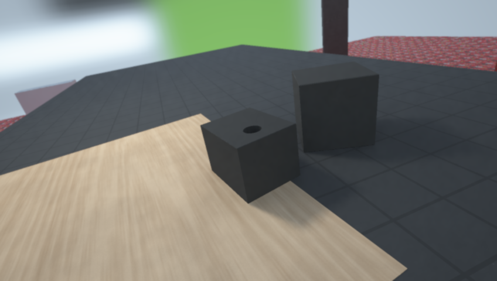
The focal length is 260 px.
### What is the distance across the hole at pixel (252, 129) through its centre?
1.8 cm.

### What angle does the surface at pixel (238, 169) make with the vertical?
1 deg.

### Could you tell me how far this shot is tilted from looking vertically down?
65 deg.

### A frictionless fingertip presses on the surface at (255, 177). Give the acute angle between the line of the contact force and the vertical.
90 deg.

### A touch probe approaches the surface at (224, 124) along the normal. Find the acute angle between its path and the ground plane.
90 deg.

